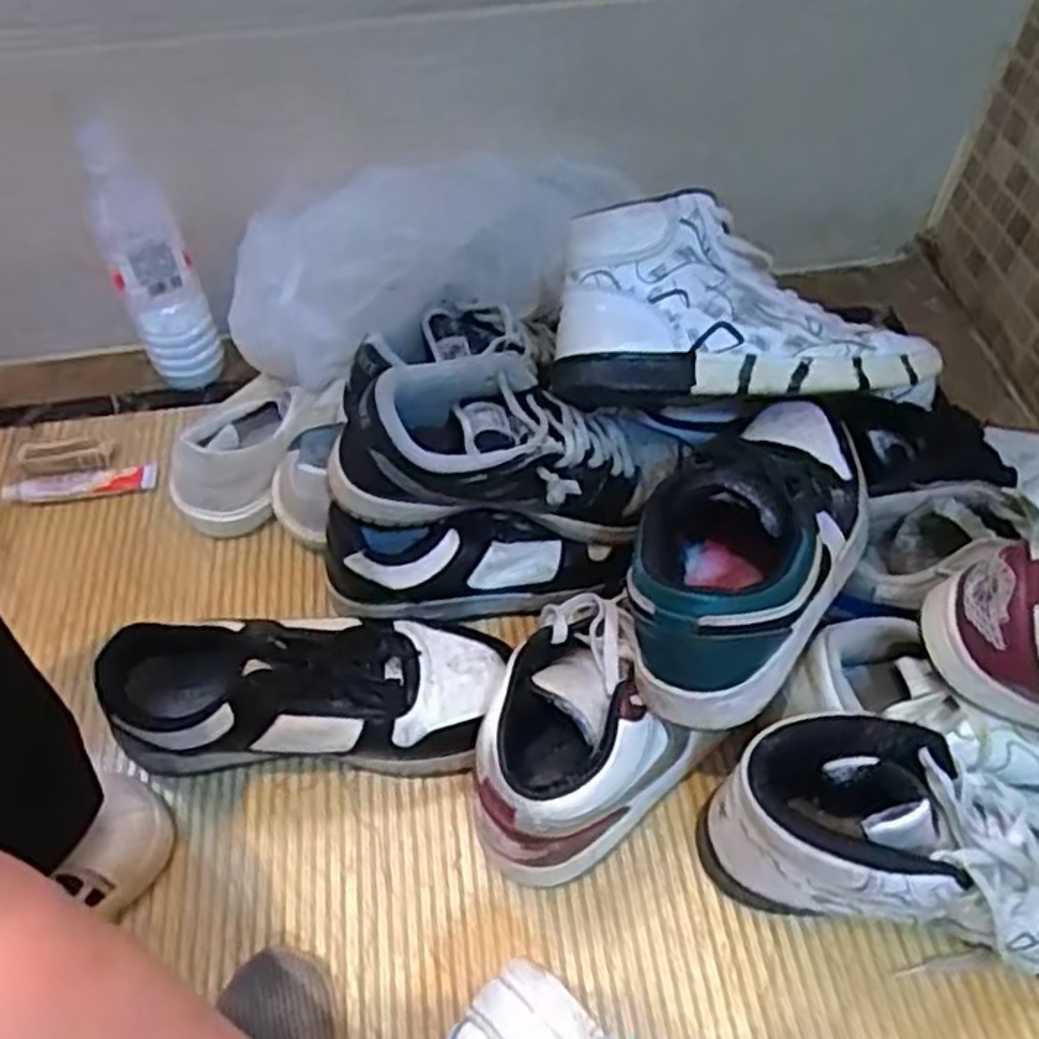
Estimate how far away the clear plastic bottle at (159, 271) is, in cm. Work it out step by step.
Edges: (89, 119), (205, 388)
True size across the line of sight ≈ 24.6 cm
Apparent size = √((205 − 89)² + (388 − 119)²) = 293 px
Focal length ≈ 870 px
Depth = focal length × true size ÷ apparent size = 870 × 24.6 ÷ 293 = 73.0 cm
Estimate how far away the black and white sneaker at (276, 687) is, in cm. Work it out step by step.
Edges: (94, 685), (497, 685)
True size across the line of sight ≈ 25.5 cm
Apparent size = 497 − 94 = 403 px
Depth = focal length × true size ÷ apparent size = 870 × 25.5 ÷ 403 = 55.0 cm
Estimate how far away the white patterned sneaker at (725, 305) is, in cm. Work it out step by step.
Edges: (552, 365), (942, 360)
True size across the line of sight ≈ 27.0 cm
Apparent size = √((942 − 552)² + (365 − 360)²) = 390 px
Depth = focal length × true size ÷ apparent size = 870 × 27.0 ÷ 390 = 60.2 cm
